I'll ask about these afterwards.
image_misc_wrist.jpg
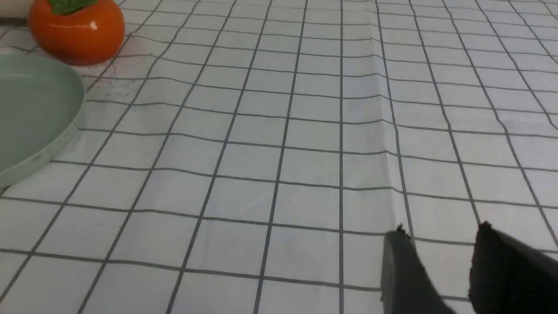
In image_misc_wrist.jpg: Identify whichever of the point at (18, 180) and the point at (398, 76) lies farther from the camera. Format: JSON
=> {"estimate": "point at (398, 76)"}
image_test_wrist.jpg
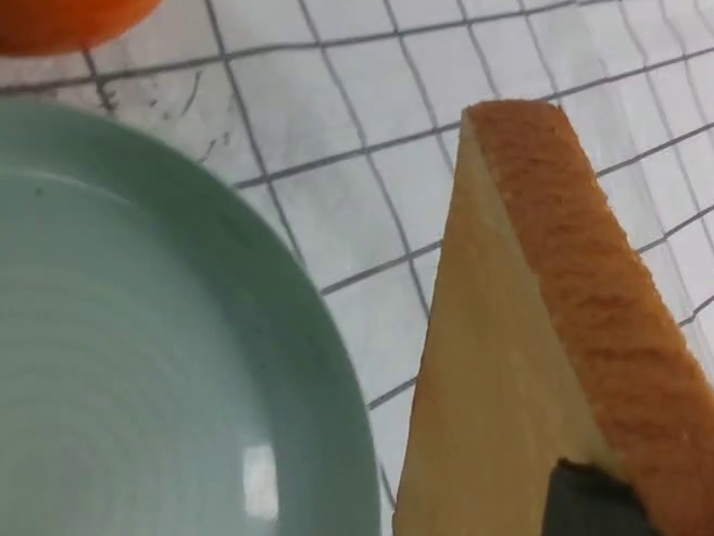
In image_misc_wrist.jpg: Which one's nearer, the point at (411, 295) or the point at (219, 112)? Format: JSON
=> {"estimate": "point at (411, 295)"}
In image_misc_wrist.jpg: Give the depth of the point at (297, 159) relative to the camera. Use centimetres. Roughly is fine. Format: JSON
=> {"estimate_cm": 31}
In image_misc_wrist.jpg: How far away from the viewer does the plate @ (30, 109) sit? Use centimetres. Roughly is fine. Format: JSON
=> {"estimate_cm": 34}
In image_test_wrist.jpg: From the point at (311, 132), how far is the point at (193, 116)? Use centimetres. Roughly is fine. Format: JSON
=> {"estimate_cm": 5}
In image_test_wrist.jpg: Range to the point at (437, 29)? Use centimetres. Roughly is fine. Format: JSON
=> {"estimate_cm": 42}
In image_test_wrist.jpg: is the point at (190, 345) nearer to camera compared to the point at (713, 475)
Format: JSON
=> {"estimate": false}
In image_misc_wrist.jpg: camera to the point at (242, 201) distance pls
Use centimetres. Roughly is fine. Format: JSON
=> {"estimate_cm": 28}
